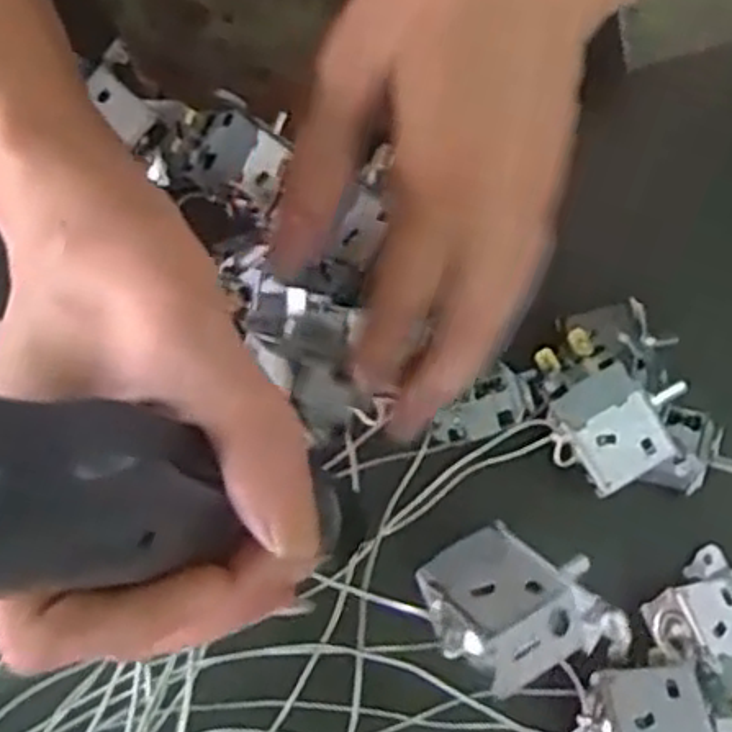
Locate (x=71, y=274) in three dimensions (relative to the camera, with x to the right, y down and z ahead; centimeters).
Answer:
(-6.9, -2.1, 23.9)

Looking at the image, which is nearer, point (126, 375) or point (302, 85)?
point (126, 375)

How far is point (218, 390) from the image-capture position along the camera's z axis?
0.732ft

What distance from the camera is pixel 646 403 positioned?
1.188 feet

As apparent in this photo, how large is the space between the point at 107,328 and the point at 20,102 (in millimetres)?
74

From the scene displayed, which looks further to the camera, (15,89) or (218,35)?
(218,35)

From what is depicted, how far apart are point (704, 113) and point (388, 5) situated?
266mm

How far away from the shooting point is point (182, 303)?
230 millimetres

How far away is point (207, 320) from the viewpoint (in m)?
0.229

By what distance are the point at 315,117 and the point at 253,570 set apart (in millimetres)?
128

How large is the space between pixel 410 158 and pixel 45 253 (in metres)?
0.101

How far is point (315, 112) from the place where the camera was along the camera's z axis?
28.8 cm

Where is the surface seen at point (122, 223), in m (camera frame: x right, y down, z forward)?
(-0.058, -0.034, 0.245)

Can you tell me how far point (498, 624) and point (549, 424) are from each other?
0.108 meters

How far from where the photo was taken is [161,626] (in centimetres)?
22.7

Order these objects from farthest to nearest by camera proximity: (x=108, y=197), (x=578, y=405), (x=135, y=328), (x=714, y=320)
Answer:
(x=714, y=320) → (x=578, y=405) → (x=108, y=197) → (x=135, y=328)

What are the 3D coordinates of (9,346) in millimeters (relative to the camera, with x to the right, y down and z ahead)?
(-84, -5, 241)

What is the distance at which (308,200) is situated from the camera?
287 mm

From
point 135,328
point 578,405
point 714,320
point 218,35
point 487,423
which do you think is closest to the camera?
point 135,328

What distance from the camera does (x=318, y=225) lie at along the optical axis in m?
0.287

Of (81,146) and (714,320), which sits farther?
(714,320)

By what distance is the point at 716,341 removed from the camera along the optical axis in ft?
1.594
